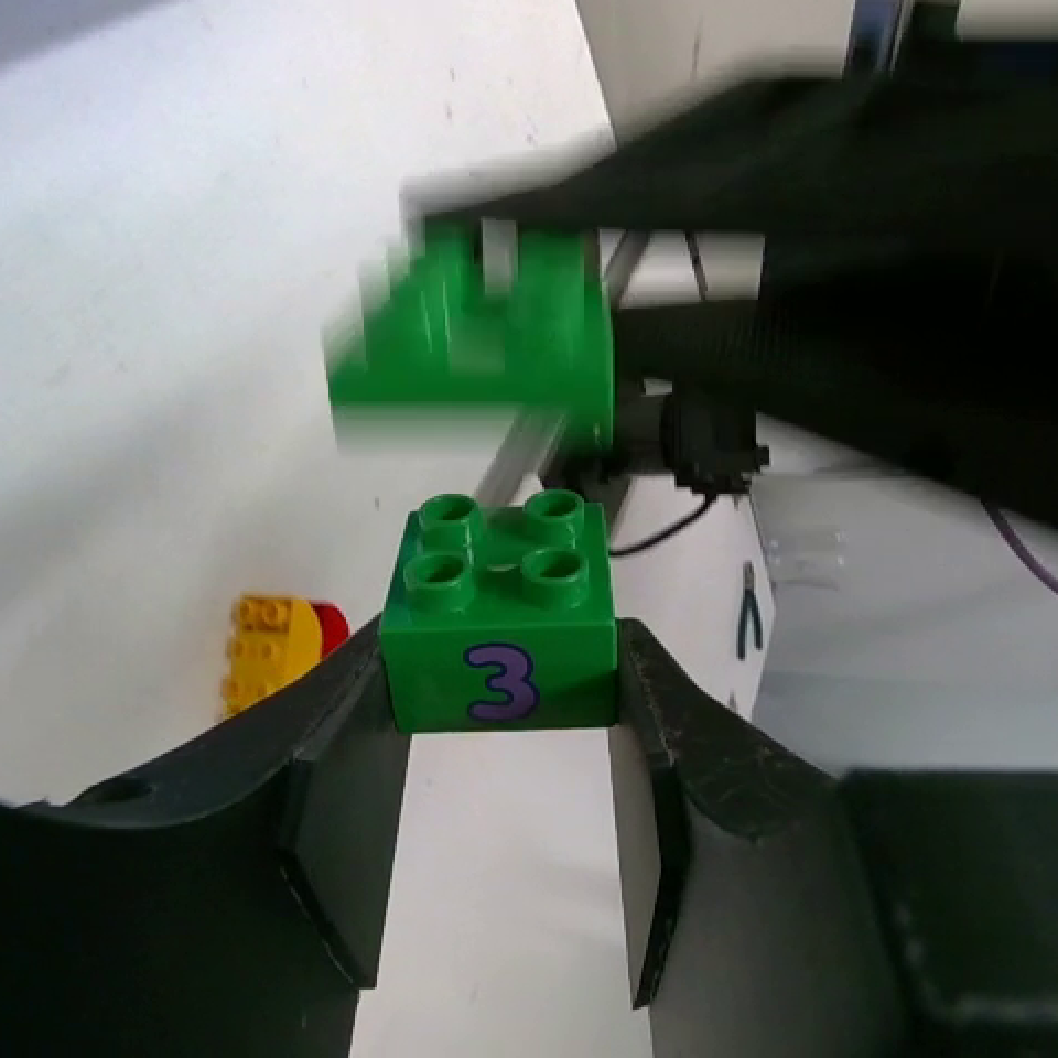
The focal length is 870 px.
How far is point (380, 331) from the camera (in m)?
0.102
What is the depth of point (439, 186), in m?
0.503
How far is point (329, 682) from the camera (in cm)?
10.9
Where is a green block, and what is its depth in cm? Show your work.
Pixel: (497, 638)
Opposite edges: (381, 614), (612, 607)
Size in the image = sqrt((612 - 381)^2 + (614 - 607)^2) = 231 px
Physical size: about 3.2 cm
Distance from the camera = focal length * physical size / size in the image = 870 * 3.2 / 231 = 12.1 cm
